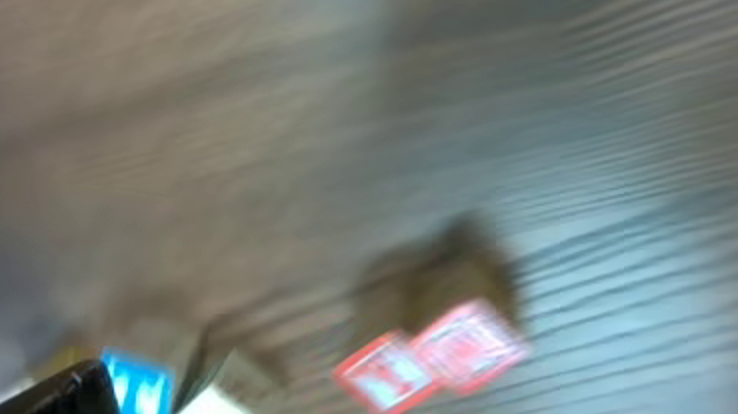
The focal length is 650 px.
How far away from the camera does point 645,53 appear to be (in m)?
0.199

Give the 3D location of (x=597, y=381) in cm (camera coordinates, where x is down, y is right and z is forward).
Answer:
(7.0, 9.2, 25.8)

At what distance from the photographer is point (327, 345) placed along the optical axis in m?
0.277

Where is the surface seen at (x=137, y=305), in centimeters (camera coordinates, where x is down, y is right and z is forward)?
(4.1, -9.8, 28.9)

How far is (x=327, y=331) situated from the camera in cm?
27.4

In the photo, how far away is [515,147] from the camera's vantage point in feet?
0.729

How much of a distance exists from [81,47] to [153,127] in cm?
3.7

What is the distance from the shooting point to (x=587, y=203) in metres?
0.226

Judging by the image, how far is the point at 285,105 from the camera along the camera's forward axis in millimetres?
233

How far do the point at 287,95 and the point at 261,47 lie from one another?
1.9 cm

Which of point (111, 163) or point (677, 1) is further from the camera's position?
point (111, 163)

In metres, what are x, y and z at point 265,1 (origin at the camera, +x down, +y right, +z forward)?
(-0.070, -0.035, 0.218)

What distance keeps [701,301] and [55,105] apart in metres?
0.253

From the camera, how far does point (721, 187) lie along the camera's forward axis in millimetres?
213

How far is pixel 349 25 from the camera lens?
21.6 cm

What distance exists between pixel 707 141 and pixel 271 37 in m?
0.152

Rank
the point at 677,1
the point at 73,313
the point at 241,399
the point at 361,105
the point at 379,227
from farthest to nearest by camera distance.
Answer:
the point at 73,313, the point at 241,399, the point at 379,227, the point at 361,105, the point at 677,1

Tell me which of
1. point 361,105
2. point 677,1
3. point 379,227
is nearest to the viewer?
point 677,1

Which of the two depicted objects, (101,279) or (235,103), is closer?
(235,103)

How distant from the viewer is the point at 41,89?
0.251 meters

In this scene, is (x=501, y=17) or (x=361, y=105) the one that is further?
(x=361, y=105)

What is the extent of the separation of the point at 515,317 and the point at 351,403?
85mm

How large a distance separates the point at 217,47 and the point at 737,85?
175mm
